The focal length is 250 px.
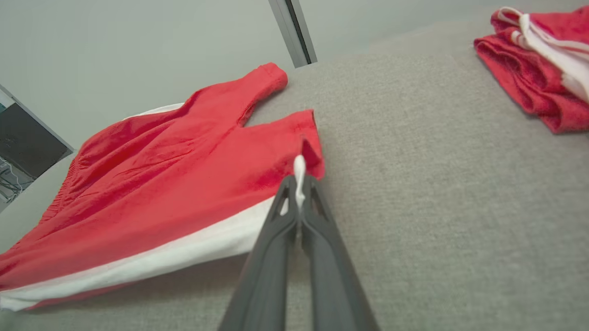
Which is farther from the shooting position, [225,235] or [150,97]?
[150,97]

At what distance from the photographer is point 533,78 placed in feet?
0.539

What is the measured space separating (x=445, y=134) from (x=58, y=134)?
128.0cm

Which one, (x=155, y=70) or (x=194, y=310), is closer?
(x=194, y=310)

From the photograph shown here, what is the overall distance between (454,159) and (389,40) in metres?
0.245

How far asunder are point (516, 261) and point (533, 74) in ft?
0.458

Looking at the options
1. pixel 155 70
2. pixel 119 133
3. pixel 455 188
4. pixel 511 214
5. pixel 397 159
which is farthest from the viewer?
pixel 155 70

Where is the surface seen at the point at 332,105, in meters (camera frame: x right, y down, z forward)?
(0.037, -0.060, 0.247)

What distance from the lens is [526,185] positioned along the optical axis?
0.127m

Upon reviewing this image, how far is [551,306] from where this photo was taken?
0.091 meters

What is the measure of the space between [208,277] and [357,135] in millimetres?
149

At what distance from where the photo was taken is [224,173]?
0.694ft

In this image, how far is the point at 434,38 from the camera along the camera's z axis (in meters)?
0.287

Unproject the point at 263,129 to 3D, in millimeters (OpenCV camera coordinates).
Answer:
(-30, -34, 239)

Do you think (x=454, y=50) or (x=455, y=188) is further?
(x=454, y=50)

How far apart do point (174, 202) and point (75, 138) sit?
1.071 metres

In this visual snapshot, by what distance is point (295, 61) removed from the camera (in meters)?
0.672

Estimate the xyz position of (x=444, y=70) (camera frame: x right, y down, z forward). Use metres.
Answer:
(0.137, -0.088, 0.224)

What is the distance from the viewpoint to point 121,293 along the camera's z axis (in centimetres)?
18.0

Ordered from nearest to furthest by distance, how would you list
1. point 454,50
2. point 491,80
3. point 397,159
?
1. point 397,159
2. point 491,80
3. point 454,50

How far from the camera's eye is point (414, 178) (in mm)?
154

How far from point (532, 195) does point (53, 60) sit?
1.094 meters

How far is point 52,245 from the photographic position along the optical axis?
0.219 m
